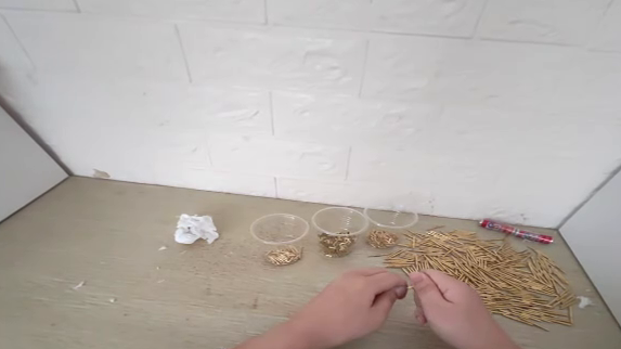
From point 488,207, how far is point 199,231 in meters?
0.414

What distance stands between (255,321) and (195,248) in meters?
0.159

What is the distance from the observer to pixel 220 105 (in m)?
0.471

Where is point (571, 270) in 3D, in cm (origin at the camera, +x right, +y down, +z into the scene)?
(34.0, 16.2, 41.0)

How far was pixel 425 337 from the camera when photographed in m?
0.305

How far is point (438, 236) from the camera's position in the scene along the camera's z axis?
18.46 inches

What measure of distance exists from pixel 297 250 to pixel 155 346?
0.205 meters

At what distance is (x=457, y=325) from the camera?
0.810 feet

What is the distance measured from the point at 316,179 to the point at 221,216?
158 mm

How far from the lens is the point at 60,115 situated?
1.763ft

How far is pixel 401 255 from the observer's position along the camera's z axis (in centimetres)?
42.8

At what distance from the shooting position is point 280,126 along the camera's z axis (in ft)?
1.551

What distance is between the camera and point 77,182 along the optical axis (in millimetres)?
599

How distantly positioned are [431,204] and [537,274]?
7.30 inches

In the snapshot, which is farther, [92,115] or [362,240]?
[92,115]

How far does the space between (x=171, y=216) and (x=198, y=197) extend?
6.5 cm

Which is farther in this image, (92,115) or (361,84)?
(92,115)

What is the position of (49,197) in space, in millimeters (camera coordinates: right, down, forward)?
(-408, 51, 558)

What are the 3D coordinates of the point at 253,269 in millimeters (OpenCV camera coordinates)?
(-69, 151, 396)

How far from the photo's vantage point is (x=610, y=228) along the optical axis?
16.34 inches
